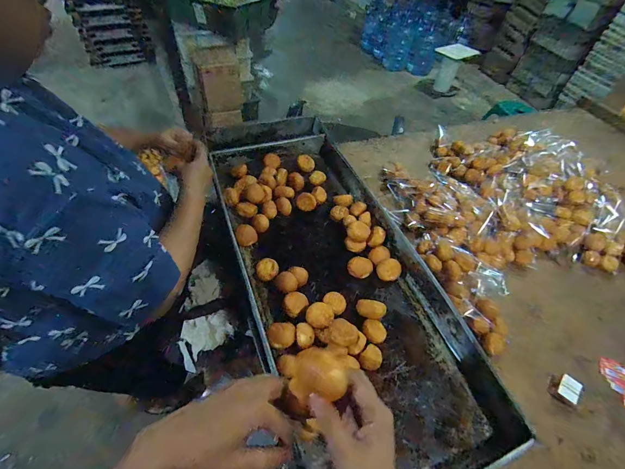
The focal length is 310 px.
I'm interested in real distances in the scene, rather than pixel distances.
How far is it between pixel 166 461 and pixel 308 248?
1.773 feet

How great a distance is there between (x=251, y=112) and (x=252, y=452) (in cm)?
219.4

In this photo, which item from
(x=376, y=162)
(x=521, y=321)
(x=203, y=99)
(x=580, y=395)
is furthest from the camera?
(x=203, y=99)

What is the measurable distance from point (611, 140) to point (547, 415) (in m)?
1.509

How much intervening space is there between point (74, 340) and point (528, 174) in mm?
1338

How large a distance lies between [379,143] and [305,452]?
1189mm

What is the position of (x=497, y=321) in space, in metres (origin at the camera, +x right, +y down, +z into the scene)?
(0.447, 0.211, 0.747)

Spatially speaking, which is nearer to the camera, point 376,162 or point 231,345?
point 231,345

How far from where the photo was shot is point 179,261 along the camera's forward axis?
21.23 inches

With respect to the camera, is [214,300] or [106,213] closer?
[106,213]

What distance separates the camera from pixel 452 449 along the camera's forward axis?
510 millimetres

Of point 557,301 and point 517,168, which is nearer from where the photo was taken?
point 557,301

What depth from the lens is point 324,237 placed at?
78.9 centimetres

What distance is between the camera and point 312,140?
933 mm

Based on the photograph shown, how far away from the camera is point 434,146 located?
4.153ft

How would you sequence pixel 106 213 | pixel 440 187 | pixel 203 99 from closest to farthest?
1. pixel 106 213
2. pixel 440 187
3. pixel 203 99

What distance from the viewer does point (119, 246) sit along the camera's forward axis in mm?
441

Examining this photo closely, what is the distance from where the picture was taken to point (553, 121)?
1504mm

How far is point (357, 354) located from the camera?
56.9 cm

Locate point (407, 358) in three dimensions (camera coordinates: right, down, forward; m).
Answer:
(0.185, 0.242, 0.604)

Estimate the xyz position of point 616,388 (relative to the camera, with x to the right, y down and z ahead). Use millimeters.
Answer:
(695, 351, 706)

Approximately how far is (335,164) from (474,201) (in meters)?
0.486

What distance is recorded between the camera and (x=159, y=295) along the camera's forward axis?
49.9 cm
